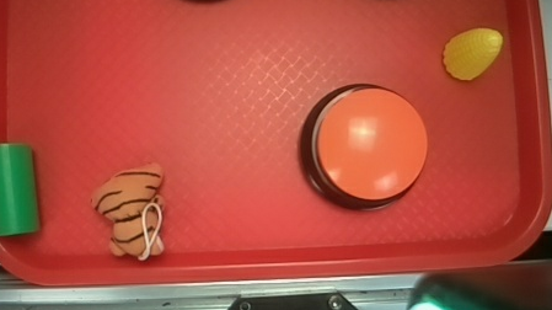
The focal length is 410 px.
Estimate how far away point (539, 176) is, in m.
0.275
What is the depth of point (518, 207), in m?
0.285
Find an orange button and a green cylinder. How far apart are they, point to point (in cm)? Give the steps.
Orange button: pixel (373, 144), depth ≈ 25.2 cm
Green cylinder: pixel (14, 188), depth ≈ 26.3 cm
Gap in the image plane ≈ 23.5 cm
Depth gap = 26.3 - 25.2 = 1.1 cm
Total distance = √(gap in the image plane² + depth gap²) = √(23.5² + 1.1²) = 23.5 cm
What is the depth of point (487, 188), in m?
0.285
